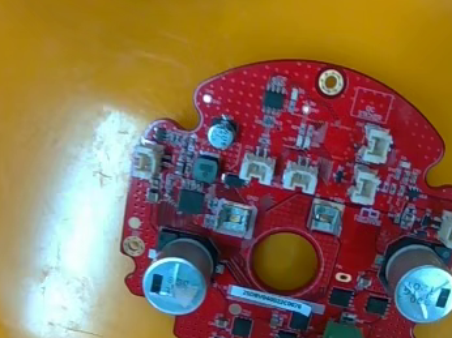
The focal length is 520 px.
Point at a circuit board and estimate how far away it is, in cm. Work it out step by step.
Location: (350, 166)
Opposite edges: (141, 142), (384, 264)
Size in the image = sqrt((384 - 141)^2 + (264 - 142)^2) = 272 px
Actual size: about 7.3 cm
Distance = focal length * actual size / size in the image = 520 * 7.3 / 272 = 14.0 cm
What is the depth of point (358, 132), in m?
0.13
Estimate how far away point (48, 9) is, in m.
0.14
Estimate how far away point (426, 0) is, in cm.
13.9
